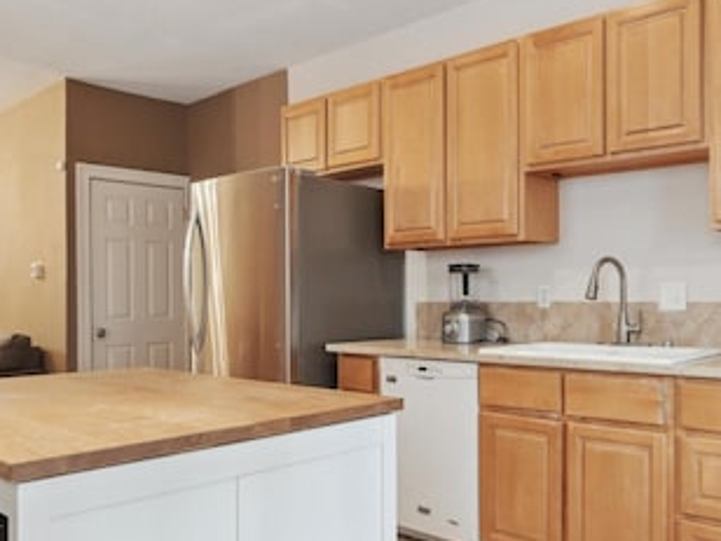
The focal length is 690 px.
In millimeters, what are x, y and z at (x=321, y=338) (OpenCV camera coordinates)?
(-172, 346, 3562)

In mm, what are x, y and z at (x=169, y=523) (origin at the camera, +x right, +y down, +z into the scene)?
(-324, 446, 1278)

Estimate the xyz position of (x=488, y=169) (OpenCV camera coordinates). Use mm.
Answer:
(596, -459, 3148)

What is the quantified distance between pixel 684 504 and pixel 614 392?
1.42 feet

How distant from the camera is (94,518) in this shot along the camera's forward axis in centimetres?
120

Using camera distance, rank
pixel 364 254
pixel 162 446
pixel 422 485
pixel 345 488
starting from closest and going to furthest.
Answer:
pixel 162 446 < pixel 345 488 < pixel 422 485 < pixel 364 254

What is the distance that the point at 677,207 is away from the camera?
273 centimetres

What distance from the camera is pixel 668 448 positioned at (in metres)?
2.16

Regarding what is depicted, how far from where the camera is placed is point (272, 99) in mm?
4948

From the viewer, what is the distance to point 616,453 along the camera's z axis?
90.9 inches

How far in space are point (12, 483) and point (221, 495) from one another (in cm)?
35

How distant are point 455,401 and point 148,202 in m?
3.48

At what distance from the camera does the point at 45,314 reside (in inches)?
213

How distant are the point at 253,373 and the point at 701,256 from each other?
7.34 feet

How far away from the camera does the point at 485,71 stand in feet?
10.4

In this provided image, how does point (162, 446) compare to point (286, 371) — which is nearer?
point (162, 446)

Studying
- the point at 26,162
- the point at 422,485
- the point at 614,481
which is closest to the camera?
the point at 614,481

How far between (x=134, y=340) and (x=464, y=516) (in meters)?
3.34

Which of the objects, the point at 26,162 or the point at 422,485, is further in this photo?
the point at 26,162

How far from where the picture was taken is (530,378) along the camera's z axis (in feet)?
8.51

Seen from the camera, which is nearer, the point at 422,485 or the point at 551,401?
the point at 551,401

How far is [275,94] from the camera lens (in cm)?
493

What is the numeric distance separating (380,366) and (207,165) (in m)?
2.92
